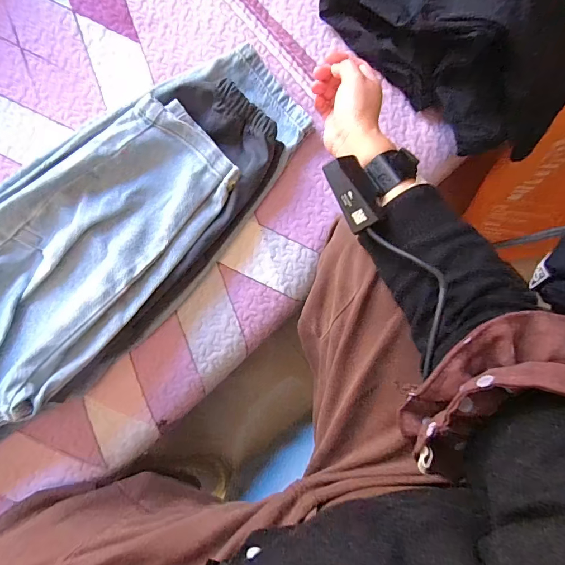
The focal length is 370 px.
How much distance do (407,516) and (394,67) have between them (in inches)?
21.15

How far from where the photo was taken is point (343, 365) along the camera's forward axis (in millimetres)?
425

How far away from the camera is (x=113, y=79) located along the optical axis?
481mm

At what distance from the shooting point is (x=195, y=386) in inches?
19.51

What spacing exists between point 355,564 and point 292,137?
17.82 inches

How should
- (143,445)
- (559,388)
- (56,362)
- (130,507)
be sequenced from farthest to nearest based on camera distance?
(143,445)
(130,507)
(56,362)
(559,388)

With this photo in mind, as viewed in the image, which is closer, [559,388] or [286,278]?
[559,388]

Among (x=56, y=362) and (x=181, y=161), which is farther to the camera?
(x=181, y=161)

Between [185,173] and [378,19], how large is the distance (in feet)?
1.095

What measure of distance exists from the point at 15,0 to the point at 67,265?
0.380 metres

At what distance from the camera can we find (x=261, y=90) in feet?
1.632

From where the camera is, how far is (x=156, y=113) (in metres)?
0.428

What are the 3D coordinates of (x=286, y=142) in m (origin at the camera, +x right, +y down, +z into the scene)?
(0.004, -0.193, 0.500)

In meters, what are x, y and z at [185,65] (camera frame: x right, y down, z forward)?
(-0.136, -0.303, 0.493)

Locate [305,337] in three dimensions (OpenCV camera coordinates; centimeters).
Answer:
(2.8, 7.0, 50.0)

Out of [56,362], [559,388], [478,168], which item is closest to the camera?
[559,388]

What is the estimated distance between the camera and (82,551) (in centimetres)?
38.8

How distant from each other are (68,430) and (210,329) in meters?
0.210

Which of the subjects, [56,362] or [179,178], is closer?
[56,362]

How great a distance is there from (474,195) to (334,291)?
466 mm

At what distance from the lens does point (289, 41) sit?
51.6 cm

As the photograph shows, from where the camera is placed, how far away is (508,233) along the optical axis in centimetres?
89.2

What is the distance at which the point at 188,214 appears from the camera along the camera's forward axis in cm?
44.1
